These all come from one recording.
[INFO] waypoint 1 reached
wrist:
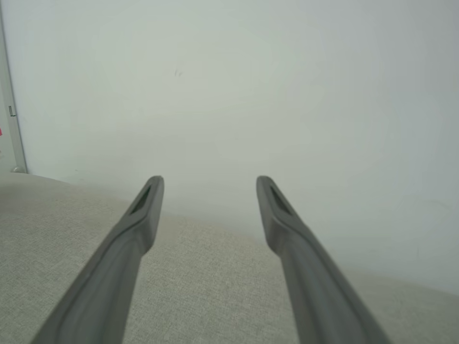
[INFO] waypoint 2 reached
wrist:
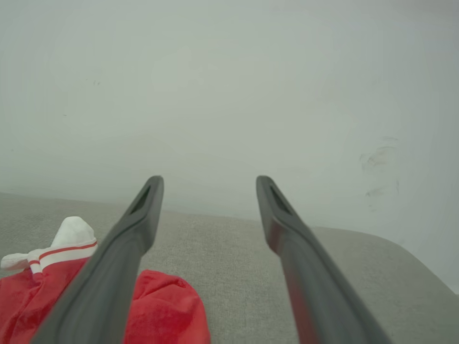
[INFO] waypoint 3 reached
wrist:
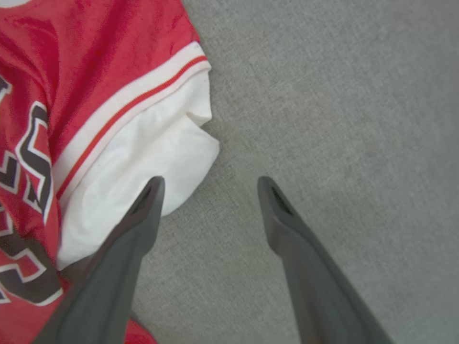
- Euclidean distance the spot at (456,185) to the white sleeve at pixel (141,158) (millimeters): 237
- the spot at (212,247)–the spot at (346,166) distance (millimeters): 109
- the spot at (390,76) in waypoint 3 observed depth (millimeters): 165
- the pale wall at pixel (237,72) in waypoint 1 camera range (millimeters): 499
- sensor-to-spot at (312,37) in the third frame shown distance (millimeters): 152
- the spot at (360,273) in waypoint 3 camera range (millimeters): 185
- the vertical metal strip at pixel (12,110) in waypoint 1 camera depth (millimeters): 733
